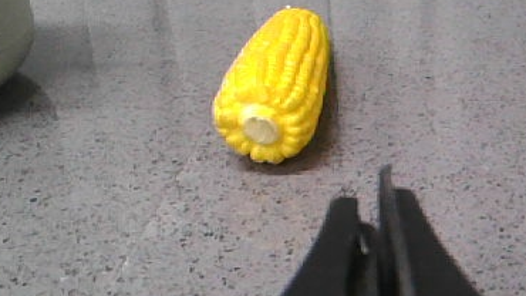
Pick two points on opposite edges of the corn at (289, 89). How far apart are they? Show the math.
Actual size ≈ 5.3 cm
Endpoints: (233, 61), (323, 106)
Apparent size = sqrt((323 - 233)^2 + (106 - 61)^2) = 101 px
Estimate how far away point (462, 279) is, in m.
0.086
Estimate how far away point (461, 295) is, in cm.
8.2
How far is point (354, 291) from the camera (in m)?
0.085
